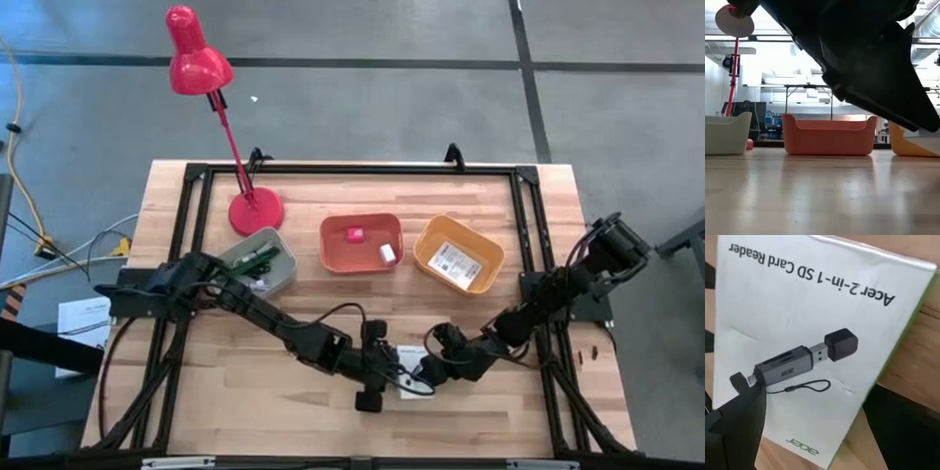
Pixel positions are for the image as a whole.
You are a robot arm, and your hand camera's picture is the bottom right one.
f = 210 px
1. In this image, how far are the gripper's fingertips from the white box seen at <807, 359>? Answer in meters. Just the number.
0.02
